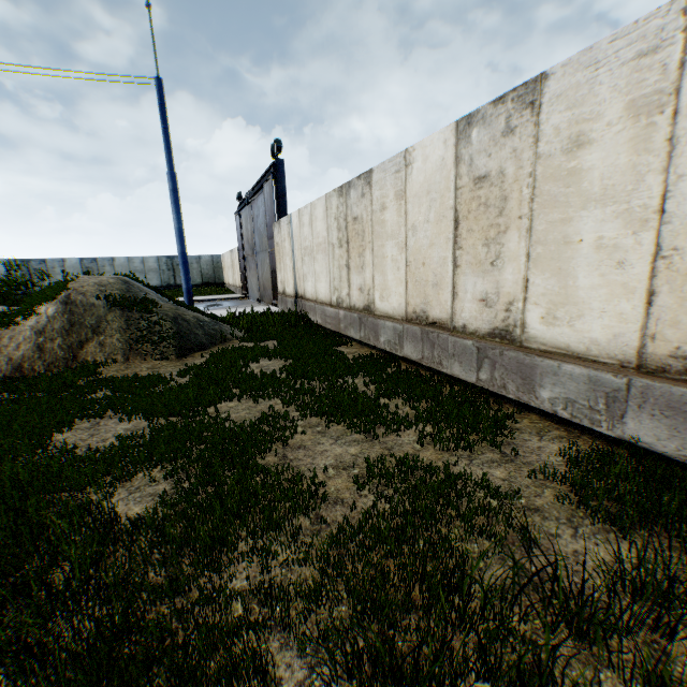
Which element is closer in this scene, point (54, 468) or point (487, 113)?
point (54, 468)

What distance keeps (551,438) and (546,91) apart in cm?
366

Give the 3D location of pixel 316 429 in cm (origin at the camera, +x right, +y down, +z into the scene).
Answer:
(-33, 104, 414)

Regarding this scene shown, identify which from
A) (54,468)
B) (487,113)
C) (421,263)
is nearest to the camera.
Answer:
(54,468)

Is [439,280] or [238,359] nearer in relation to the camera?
[439,280]

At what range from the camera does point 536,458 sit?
3355mm

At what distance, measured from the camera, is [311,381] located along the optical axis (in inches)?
232

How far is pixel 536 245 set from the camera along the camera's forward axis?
3904 millimetres

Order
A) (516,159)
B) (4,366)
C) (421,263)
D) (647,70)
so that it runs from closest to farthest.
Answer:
(647,70) < (516,159) < (421,263) < (4,366)

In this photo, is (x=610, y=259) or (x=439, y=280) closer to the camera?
(x=610, y=259)

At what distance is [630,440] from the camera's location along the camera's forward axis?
3.25 metres

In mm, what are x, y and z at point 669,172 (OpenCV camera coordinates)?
(2642, -1388, 2785)

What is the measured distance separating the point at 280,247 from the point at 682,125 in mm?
12493

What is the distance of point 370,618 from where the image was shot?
186 centimetres

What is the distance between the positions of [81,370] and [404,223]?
21.0ft

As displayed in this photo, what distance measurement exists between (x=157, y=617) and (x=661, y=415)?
4049mm

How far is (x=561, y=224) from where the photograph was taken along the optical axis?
362cm

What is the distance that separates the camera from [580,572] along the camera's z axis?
2125 mm

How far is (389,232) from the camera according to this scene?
659 cm

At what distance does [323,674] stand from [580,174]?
4.42 metres

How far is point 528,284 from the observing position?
4.05 metres

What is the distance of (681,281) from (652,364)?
0.73m

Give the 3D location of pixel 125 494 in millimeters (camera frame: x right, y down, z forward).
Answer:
(-1950, 1346, 3066)
